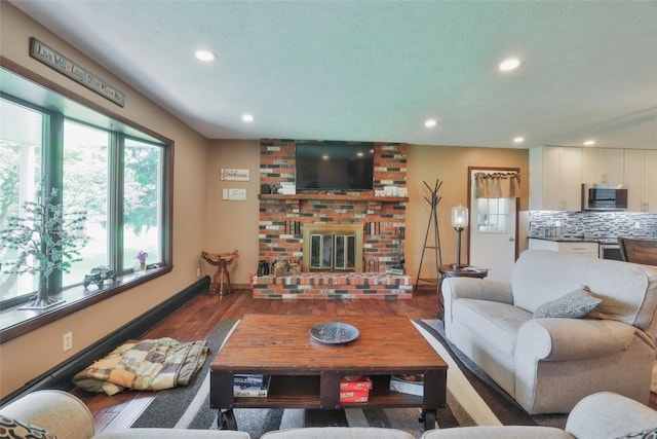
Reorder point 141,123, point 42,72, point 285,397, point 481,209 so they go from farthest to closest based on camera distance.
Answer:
point 481,209 > point 141,123 > point 42,72 > point 285,397

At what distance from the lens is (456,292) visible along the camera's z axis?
2.44m

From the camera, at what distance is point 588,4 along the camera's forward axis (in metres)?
1.45

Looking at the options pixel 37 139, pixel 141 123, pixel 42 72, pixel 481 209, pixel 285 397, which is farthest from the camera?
pixel 481 209

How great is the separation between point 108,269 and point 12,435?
2.17 meters

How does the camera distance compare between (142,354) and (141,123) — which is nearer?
(142,354)

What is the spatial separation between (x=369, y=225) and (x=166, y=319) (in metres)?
2.96

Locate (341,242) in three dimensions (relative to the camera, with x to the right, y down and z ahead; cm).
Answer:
(20, 36, 436)

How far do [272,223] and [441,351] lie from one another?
2908 mm

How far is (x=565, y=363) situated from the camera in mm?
1553

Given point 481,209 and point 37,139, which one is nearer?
point 37,139

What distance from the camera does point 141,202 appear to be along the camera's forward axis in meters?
3.02

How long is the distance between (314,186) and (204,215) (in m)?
1.77

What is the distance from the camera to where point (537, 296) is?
2139mm

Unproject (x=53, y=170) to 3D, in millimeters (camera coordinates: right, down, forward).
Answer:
(-2030, -364, 2031)

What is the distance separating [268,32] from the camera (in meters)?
1.68

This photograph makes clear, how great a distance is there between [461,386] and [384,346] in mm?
787

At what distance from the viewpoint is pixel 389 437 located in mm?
810

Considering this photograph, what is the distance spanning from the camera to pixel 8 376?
153cm

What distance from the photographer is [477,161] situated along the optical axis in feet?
15.0

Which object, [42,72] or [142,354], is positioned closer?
[42,72]

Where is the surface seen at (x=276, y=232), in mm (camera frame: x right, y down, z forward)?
(-820, 211, 4344)

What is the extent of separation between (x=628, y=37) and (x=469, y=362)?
2.43 m
